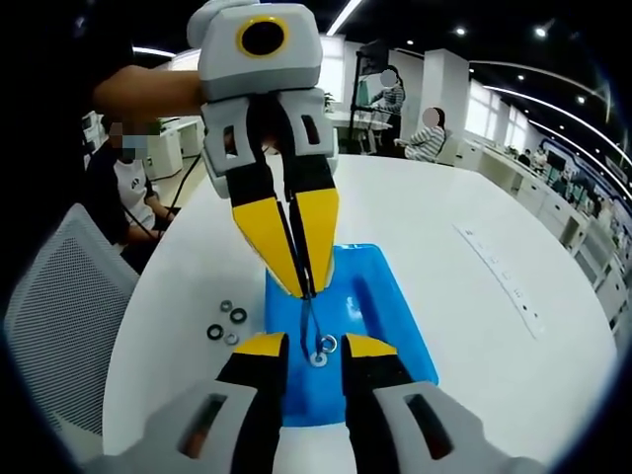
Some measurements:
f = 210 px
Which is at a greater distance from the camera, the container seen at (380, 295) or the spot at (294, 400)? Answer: The container seen at (380, 295).
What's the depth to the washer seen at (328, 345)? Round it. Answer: 18 cm.
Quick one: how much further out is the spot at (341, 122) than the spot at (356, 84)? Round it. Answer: 44 cm.
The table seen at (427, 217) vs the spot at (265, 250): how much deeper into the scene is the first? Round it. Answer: 30 cm.
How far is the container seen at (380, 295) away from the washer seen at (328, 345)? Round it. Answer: 7 cm.
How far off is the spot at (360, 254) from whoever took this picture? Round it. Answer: 23 cm.
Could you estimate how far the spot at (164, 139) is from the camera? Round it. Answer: 217 cm.
